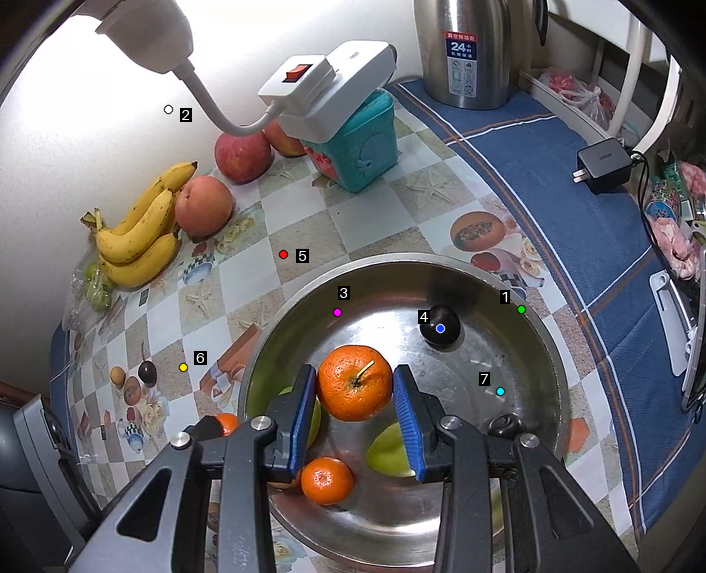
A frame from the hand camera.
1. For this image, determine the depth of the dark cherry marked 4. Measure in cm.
17.8
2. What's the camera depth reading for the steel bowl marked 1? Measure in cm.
15.6
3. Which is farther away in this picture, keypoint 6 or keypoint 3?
keypoint 6
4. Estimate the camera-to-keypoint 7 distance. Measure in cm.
17.1
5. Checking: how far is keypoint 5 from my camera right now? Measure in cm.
25.3
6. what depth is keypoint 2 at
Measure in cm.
23.3
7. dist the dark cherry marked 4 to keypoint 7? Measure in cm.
6.9
